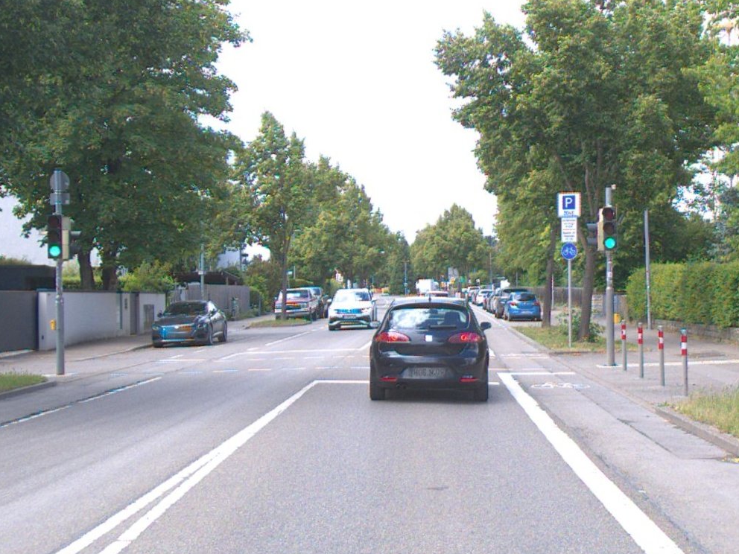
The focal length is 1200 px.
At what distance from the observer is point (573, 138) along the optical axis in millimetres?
34017

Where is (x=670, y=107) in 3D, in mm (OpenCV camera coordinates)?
(8005, -4312, 31706)

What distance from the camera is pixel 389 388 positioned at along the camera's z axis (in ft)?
54.1

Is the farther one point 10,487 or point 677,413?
point 677,413

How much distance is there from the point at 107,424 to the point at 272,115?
48.7 m

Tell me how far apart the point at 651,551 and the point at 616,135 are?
25.2m

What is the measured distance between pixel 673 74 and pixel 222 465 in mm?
23334

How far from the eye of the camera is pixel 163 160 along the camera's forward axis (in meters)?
41.8

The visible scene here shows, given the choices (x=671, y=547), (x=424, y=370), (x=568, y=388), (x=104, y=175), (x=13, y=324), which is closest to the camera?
(x=671, y=547)

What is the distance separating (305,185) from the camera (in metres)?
64.1

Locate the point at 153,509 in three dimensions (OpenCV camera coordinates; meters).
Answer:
(-1.55, 1.59, 8.70)

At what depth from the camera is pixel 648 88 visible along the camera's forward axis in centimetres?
3297

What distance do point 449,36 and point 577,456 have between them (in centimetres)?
2367

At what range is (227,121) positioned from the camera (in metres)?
43.8

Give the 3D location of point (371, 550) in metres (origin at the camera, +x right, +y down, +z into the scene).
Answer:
(0.01, 1.59, 7.33)

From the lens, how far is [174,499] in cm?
905

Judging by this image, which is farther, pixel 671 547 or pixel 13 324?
pixel 13 324

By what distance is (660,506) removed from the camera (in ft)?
28.7

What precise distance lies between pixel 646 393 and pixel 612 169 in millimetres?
15792

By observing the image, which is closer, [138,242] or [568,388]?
[568,388]

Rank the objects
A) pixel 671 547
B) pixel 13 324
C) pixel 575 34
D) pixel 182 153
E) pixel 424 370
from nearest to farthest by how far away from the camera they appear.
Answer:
1. pixel 671 547
2. pixel 424 370
3. pixel 575 34
4. pixel 13 324
5. pixel 182 153

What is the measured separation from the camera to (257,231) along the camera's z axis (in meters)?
60.7

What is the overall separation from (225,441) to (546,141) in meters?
22.5
